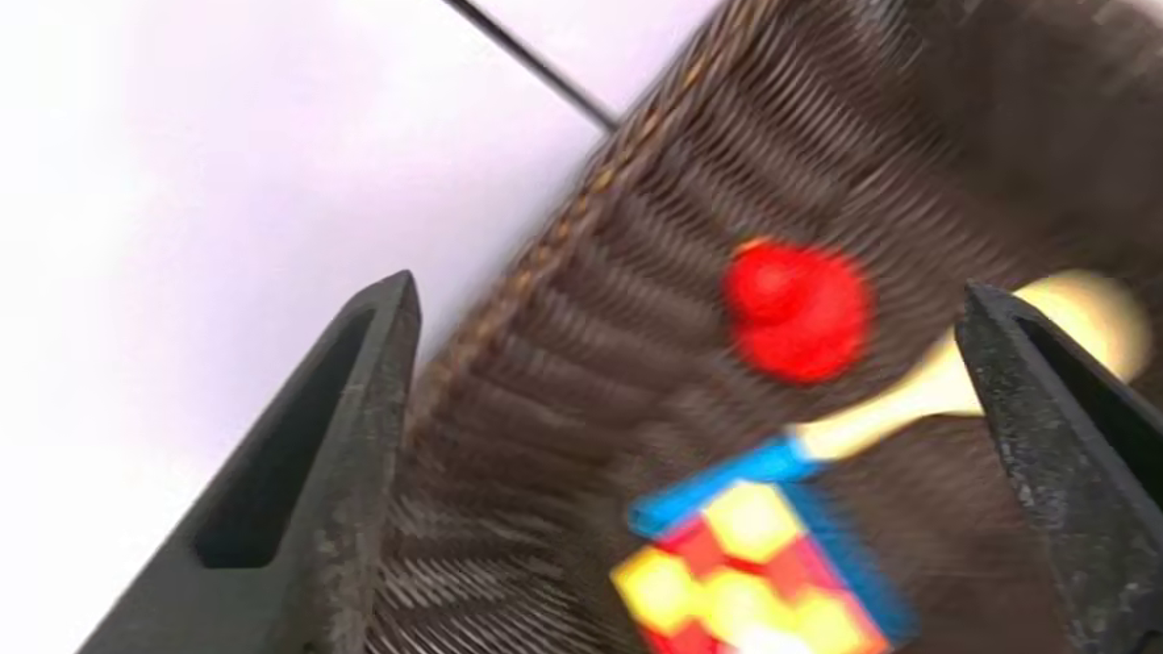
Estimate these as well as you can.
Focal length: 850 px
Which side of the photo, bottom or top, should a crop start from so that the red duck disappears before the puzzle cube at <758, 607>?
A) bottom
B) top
B
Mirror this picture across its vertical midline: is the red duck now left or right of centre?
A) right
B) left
B
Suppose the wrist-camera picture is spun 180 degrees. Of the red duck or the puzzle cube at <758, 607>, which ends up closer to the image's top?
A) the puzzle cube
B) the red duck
A
